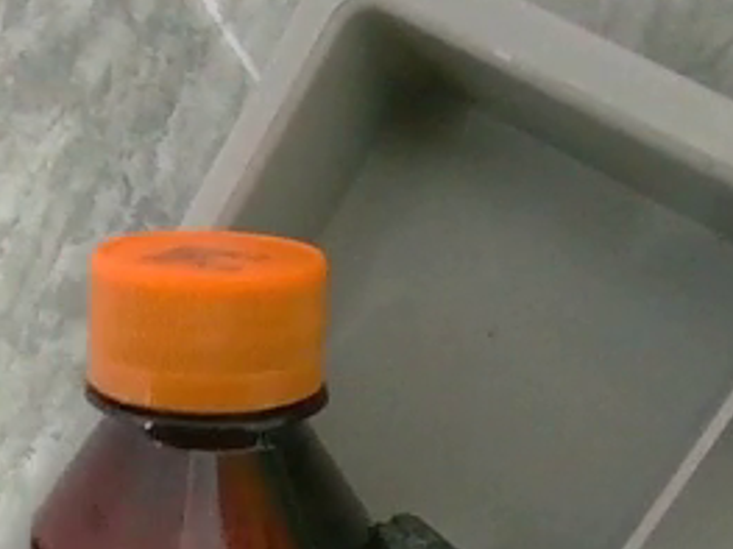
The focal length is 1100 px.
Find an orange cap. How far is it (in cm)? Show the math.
Position in the image: (207, 319)
Edge pixels: (90, 323), (324, 323)
Size in pixels = 324 − 90 = 234 px
True size ≈ 2.7 cm
Depth = focal length × true size ÷ size in pixels = 1100 × 2.7 ÷ 234 = 12.7 cm
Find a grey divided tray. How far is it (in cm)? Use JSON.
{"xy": [728, 394], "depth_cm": 15.4}
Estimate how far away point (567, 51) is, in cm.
13.1
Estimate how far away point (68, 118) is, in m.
0.197
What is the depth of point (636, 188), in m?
0.158
